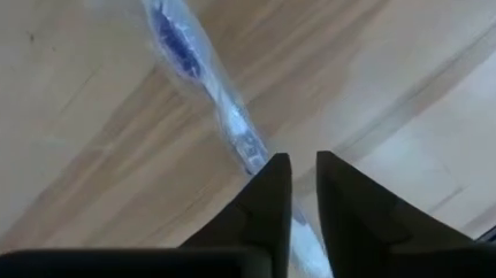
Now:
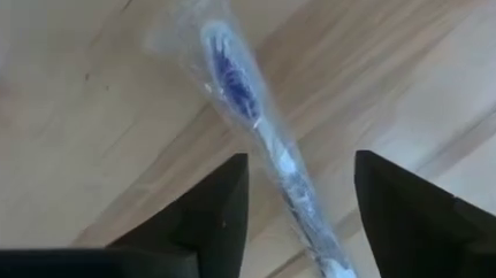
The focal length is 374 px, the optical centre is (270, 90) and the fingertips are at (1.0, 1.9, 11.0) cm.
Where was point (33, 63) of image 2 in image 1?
out of view
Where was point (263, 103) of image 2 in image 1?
[209, 63]
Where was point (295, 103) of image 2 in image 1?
[244, 64]
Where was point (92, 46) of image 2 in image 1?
[37, 7]
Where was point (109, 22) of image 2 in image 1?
out of view
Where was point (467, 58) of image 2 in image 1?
[416, 18]
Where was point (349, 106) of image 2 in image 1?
[299, 67]
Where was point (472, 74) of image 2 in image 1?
[421, 34]
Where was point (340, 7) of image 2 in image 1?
out of view
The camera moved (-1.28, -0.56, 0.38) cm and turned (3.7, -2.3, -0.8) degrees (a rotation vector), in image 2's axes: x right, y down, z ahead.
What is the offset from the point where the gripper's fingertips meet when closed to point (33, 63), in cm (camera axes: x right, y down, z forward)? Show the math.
In image 1: out of view, so can't triangulate
Estimated depth ≈ 11.4 cm
Right of the camera = (x - centre x) * depth / focal length = (33 - 270) * 11.4 / 374 = -7.2 cm
Down from the camera = (y - centre y) * depth / focal length = (63 - 90) * 11.4 / 374 = -0.8 cm
From the fingertips = (right, down, depth) - fingertips = (-7.2, -0.8, 11.4) - (1.0, 1.9, 11.0) = (-8.2, -2.7, 0.4) cm
Between the fingers? no
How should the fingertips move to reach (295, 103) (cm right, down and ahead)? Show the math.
In image 1: (244, 64)
Lens distortion: small
With the camera's turn undone = (244, 64) rotated by (-3.7, 2.3, 0.8) degrees = (259, 88)
Shift in x = 259 - 295 = -36 px
Pixels from centre = 259 - 270 = -11 px
Depth = (focal length * move right - pixels from centre * move ahead) / shift = (374 * (-1.28) - (-11) * 0.38) / (-36) = (-478.72 - (-4.18)) / (-36) = -474.54 / (-36) = 13.2 cm
Right of the camera = (x - centre x) * depth / focal length = (295 - 270) * 13.2 / 374 = 0.9 cm
Down from the camera = (y - centre y) * depth / focal length = (103 - 90) * 13.2 / 374 = 0.5 cm
From the fingertips = (right, down, depth) - fingertips = (0.9, 0.5, 13.2) - (1.0, 1.9, 11.0) = (-0.1, -1.4, 2.2) cm
Between the fingers? no
